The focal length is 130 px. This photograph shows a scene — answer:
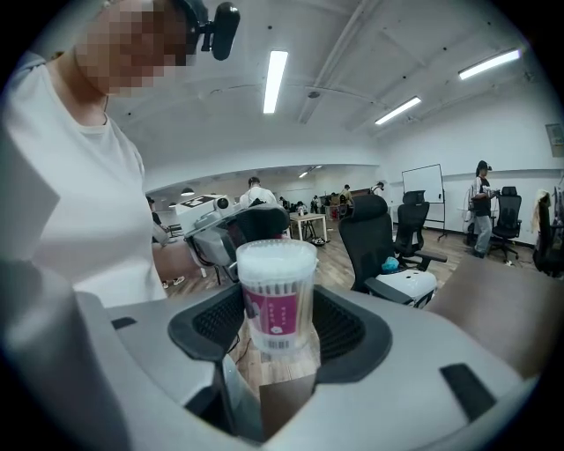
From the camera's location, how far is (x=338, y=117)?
3161 millimetres

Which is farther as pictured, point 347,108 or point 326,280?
point 347,108

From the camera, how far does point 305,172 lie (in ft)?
19.804

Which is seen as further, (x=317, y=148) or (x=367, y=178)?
(x=367, y=178)

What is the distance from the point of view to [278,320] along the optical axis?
0.063 metres

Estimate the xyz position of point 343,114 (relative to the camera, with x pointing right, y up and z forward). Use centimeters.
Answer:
(181.5, 309.6, 301.4)

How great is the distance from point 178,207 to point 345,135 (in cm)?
496.4

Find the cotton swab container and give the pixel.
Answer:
(275, 294)

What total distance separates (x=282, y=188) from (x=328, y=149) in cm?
287.2

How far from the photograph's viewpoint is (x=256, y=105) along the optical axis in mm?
2605

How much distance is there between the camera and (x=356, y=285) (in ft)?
2.537

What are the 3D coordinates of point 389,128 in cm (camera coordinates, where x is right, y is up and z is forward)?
(348.6, 298.8, 297.3)

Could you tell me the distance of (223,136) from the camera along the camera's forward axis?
119.06 inches

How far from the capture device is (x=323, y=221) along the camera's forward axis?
355.1 cm

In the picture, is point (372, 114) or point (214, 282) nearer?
point (214, 282)

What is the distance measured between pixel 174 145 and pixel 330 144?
4508mm

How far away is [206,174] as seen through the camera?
3065mm

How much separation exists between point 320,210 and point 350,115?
3.916 meters
